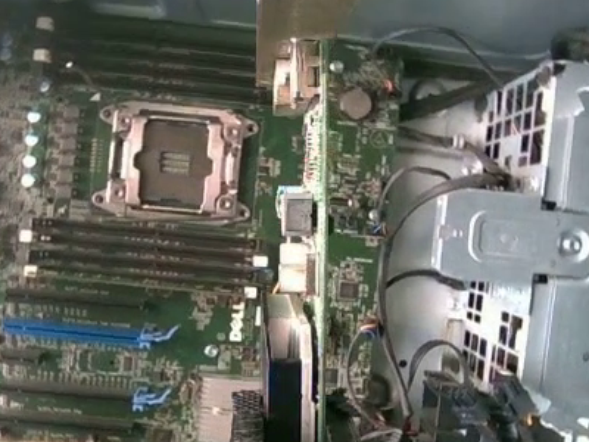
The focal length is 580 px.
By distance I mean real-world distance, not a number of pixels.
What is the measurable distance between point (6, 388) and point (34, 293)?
64 mm

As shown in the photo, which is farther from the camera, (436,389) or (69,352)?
(69,352)

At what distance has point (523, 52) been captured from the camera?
37.6 cm

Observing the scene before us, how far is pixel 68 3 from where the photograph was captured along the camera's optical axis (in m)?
0.36

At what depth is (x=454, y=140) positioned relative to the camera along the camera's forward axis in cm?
40.7

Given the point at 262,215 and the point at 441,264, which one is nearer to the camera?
the point at 441,264

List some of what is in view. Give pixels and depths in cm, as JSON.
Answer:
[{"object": "metal drive cage", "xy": [576, 257], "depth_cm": 31.7}, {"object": "gpu", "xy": [292, 389], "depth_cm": 12.9}, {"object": "CPU socket", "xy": [165, 162], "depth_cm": 37.5}]

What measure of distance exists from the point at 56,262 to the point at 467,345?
27.8 centimetres

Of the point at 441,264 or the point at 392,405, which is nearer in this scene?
the point at 441,264

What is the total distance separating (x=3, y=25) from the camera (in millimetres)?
367

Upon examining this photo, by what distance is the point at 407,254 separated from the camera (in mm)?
400

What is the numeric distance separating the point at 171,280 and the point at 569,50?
278 millimetres

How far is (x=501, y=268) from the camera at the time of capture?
314 millimetres

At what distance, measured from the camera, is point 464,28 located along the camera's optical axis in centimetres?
34.6

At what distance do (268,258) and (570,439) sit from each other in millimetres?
194

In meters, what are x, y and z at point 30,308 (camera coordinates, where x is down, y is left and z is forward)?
(0.058, 0.173, 0.370)

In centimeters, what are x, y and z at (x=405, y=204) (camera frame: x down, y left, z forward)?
(-1.1, -7.5, 39.8)

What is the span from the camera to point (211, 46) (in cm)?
37.7
